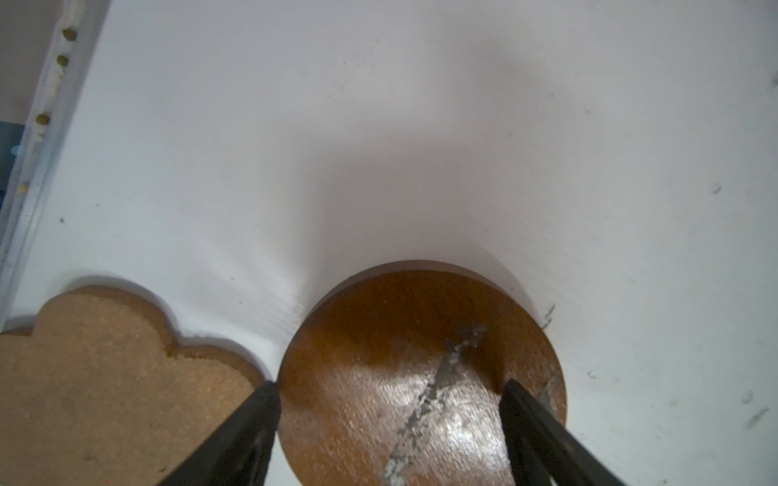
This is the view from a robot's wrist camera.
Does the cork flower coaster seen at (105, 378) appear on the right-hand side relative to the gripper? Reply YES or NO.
NO.

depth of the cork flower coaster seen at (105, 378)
Approx. 108 mm.

